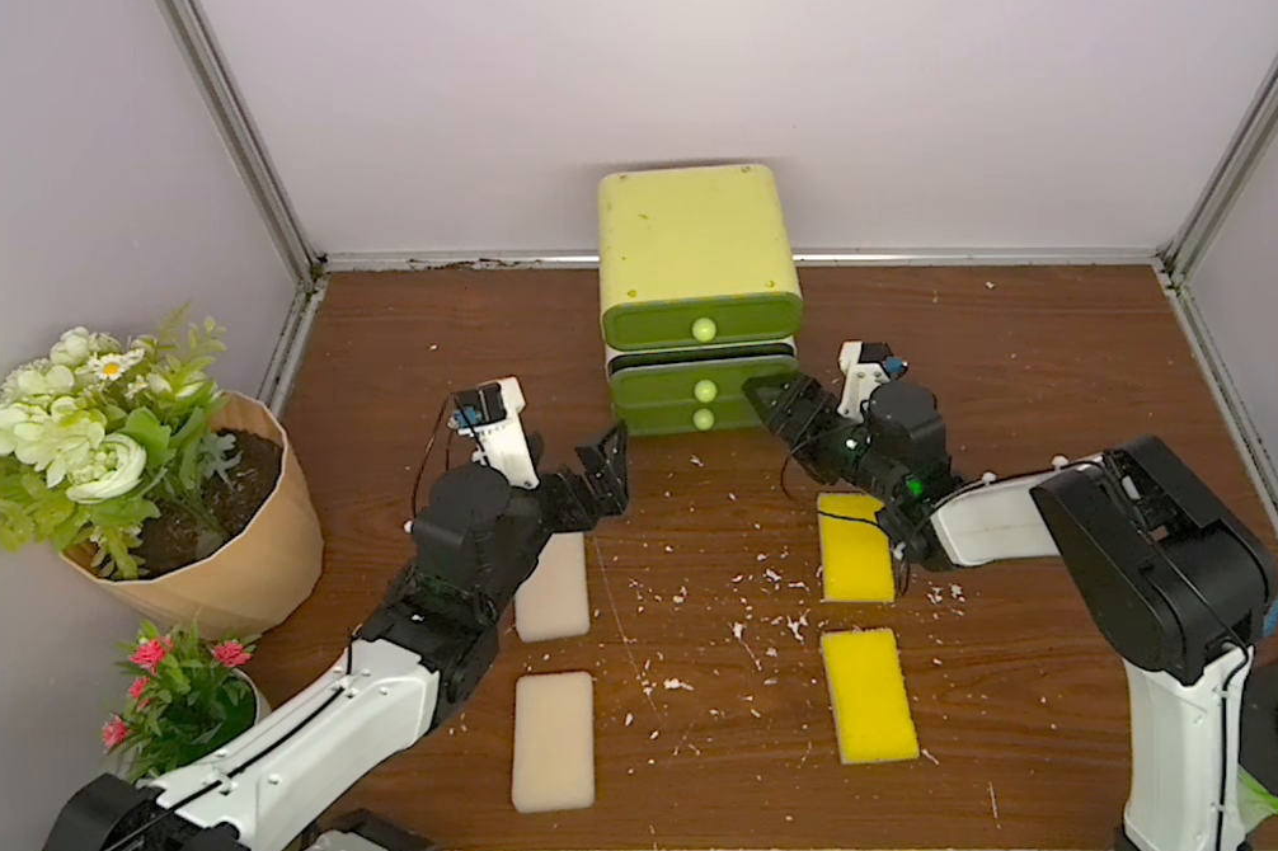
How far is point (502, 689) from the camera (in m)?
0.872
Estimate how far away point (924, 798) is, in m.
0.817
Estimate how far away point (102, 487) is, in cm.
67.5
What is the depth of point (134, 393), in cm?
71.7
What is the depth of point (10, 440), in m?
0.668
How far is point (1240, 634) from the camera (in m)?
0.561
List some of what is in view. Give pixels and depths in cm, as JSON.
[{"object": "white flower bouquet", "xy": [80, 445], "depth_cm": 66.9}, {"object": "tan paper flower pot", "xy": [264, 574], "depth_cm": 79.2}]
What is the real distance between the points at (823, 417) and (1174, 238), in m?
0.666
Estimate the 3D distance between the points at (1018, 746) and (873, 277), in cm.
58.7
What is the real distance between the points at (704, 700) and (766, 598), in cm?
12.0
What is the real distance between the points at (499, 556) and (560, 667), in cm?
27.6
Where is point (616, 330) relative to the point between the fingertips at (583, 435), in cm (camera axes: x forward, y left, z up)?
7.0, -2.5, 9.6
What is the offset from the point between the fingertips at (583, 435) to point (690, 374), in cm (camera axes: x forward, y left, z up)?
11.1, -9.8, 5.2
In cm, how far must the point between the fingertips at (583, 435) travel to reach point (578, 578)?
18.0
